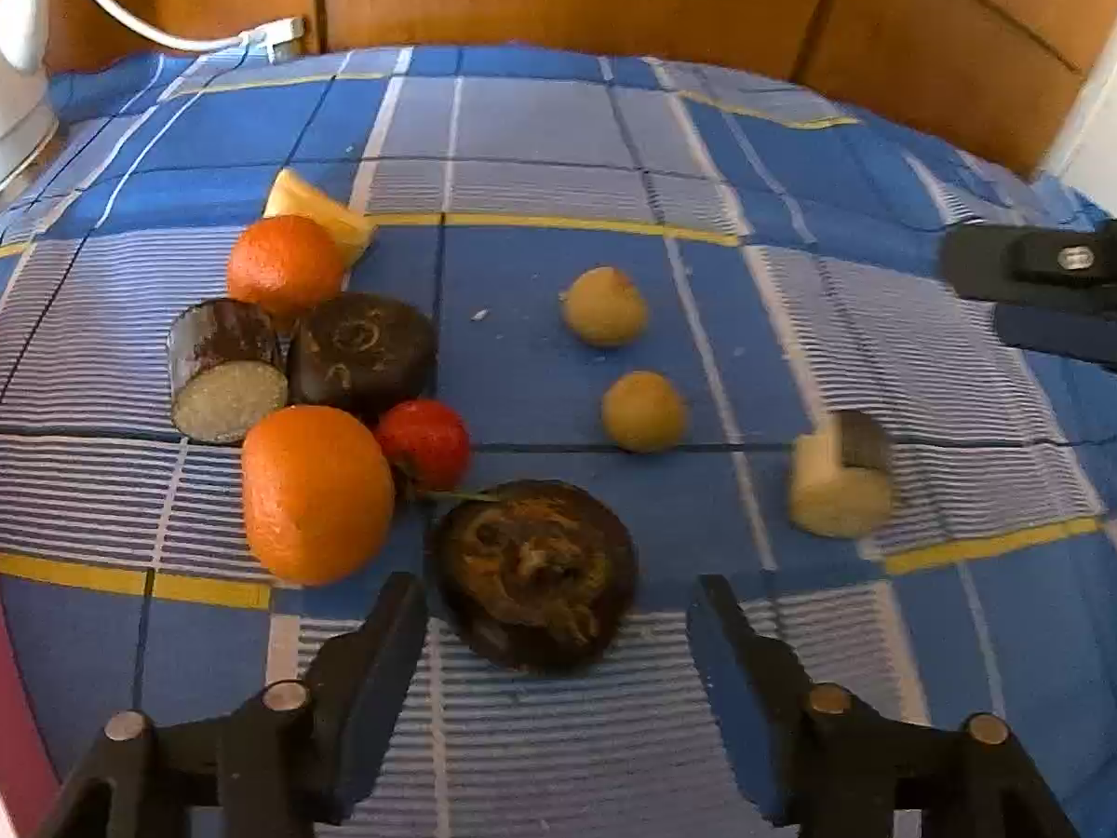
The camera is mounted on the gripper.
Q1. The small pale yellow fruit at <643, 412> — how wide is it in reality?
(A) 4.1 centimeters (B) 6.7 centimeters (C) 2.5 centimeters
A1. C

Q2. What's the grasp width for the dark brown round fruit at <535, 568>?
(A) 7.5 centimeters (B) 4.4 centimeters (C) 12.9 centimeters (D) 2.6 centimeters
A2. B

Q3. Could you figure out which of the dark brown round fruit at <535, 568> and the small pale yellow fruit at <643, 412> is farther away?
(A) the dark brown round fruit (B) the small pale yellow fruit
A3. B

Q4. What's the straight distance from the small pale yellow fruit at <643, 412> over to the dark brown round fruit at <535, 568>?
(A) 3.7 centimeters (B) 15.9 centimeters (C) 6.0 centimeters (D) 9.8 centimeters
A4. C

